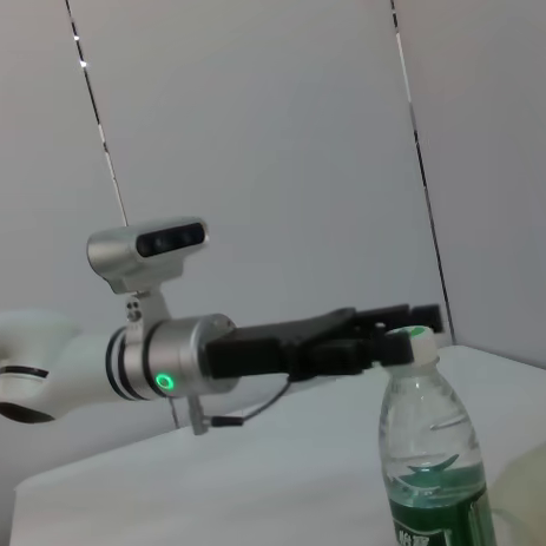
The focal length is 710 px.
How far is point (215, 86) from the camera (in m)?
0.891
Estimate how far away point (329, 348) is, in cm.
45.5
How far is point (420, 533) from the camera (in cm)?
41.5
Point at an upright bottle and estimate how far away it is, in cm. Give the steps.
Position in the image: (433, 461)
Endpoints: (381, 458), (478, 442)
Size in pixels = √((478 - 381)² + (458 - 442)²) = 98 px
Real size ≈ 5.7 cm
Distance from the camera = focal length · real size / size in pixels = 710 · 5.7 / 98 = 41.3 cm
